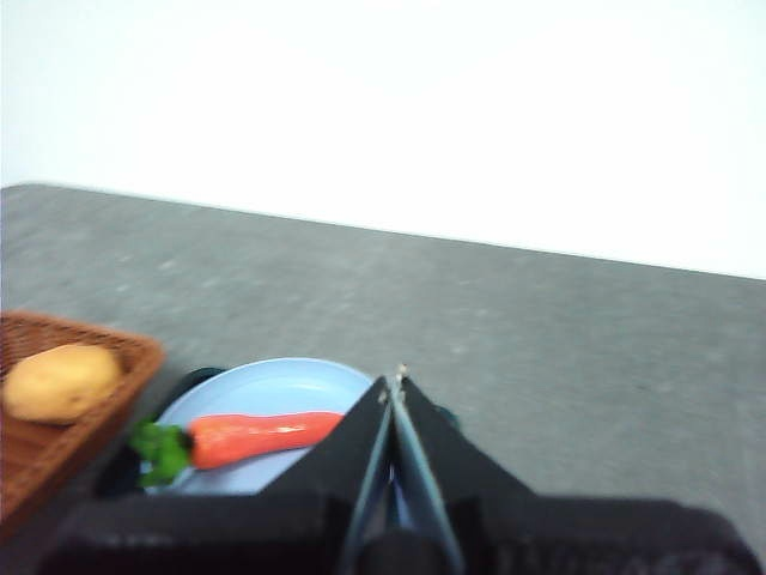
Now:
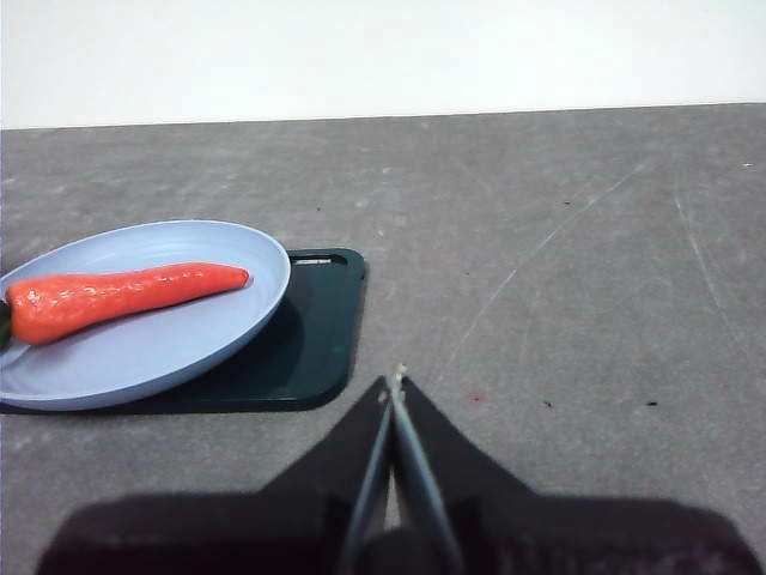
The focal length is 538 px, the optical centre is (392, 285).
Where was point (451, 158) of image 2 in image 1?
[541, 309]
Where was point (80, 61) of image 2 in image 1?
[234, 159]
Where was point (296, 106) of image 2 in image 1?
[407, 222]
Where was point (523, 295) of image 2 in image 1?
[593, 491]
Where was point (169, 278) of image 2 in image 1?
[306, 425]
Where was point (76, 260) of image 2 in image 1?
[234, 385]
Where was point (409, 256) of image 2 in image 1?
[497, 424]
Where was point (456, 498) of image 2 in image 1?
on the gripper
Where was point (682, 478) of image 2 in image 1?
out of view
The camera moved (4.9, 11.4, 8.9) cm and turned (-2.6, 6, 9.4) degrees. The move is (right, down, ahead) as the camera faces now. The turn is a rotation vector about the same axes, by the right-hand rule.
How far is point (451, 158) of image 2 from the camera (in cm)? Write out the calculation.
Same point in image 1: (541, 309)
Lens distortion: small
Corrected for the turn = (541, 309) rotated by (2.6, -6, -9.4) degrees = (482, 265)
Disparity in y = 265 - 158 = 107 px
Pixels from centre = 265 - 285 = -20 px
Depth = (focal length * move down - pixels from centre * move ahead) / disparity = (538 * 11.4 - (-20) * 8.9) / 107 = (6133.2 - (-178)) / 107 = 6311.2 / 107 = 59.0 cm
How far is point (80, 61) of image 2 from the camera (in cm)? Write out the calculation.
Same point in image 1: (234, 159)
Lens distortion: small
Corrected for the turn = (234, 159) rotated by (2.6, -6, -9.4) degrees = (147, 161)
Disparity in y = 161 - 61 = 100 px
Pixels from centre = 161 - 285 = -124 px
Depth = (focal length * move down - pixels from centre * move ahead) / disparity = (538 * 11.4 - (-124) * 8.9) / 100 = (6133.2 - (-1103.6)) / 100 = 7236.8 / 100 = 72.4 cm
